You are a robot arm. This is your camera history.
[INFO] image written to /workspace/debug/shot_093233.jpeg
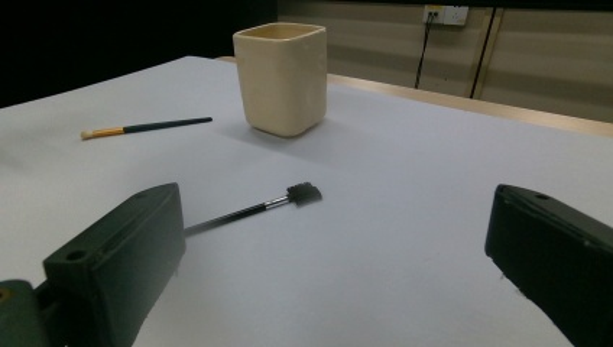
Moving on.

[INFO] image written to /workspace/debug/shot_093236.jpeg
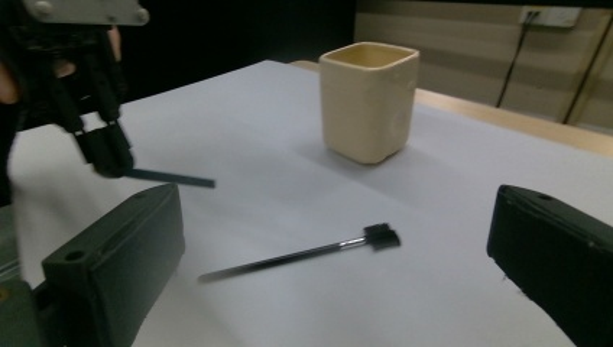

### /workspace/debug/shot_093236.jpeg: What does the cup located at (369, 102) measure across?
The cup located at (369, 102) is roughly 9.6 cm across.

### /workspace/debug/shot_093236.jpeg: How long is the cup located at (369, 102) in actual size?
At full length, the cup located at (369, 102) measures close to 14.0 cm.

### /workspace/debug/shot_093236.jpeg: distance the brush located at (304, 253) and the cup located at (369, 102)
The distance from the brush located at (304, 253) to the cup located at (369, 102) is 15.4 cm.

